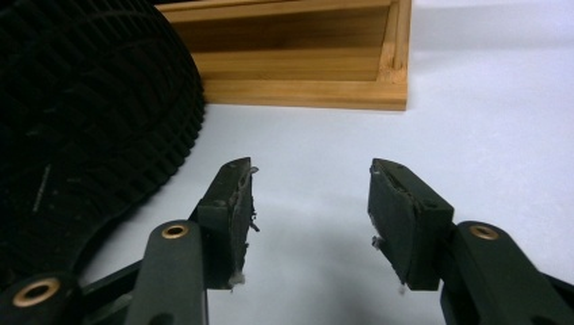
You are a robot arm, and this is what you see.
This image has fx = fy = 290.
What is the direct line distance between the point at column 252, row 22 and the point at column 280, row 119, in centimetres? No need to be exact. 19 cm
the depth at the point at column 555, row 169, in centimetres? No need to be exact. 14 cm
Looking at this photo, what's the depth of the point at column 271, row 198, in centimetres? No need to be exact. 16 cm
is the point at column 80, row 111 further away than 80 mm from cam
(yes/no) yes
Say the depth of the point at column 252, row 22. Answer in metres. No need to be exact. 0.33 m
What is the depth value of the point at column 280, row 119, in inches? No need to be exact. 8 in
